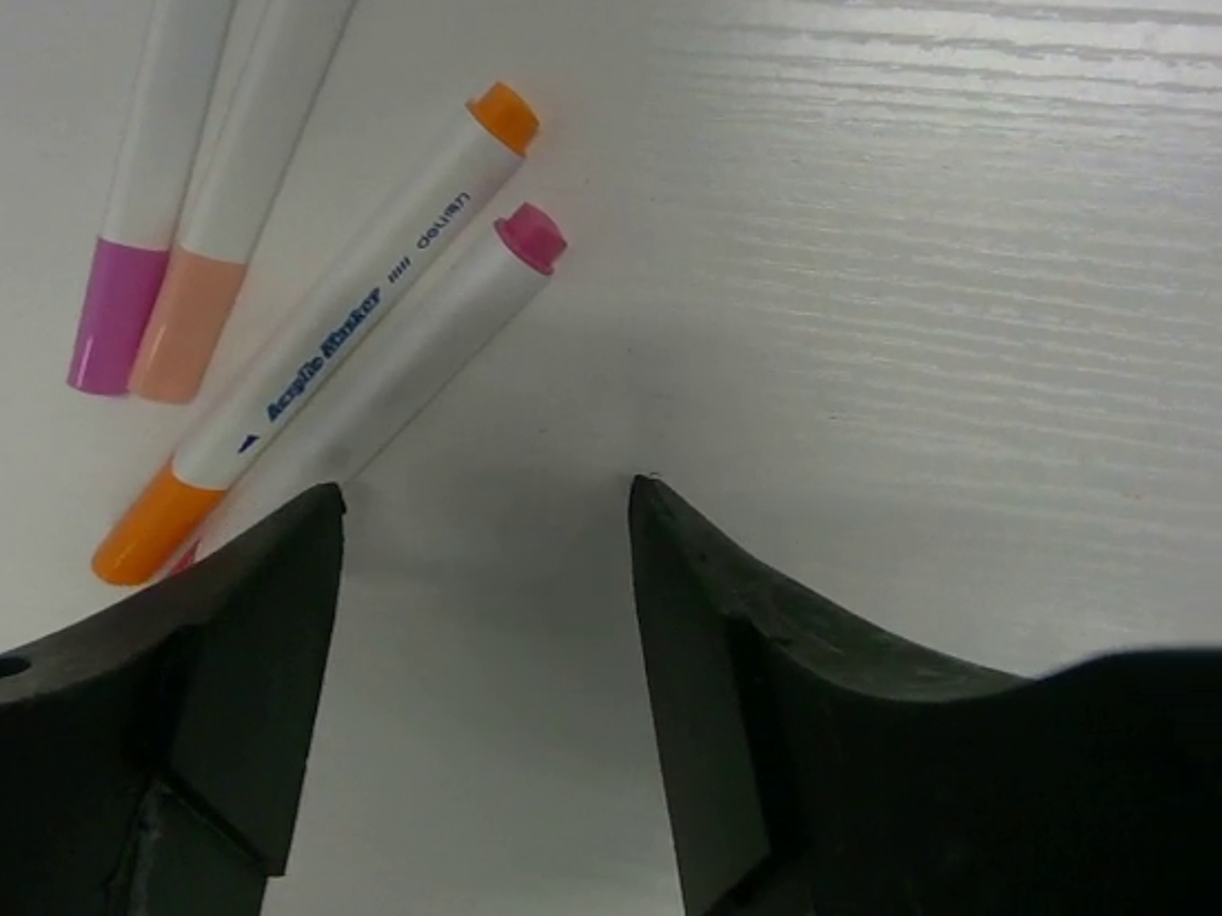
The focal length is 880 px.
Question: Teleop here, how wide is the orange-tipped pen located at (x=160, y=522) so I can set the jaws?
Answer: 1.2 centimetres

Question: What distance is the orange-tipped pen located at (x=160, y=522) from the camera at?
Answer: 16.8 centimetres

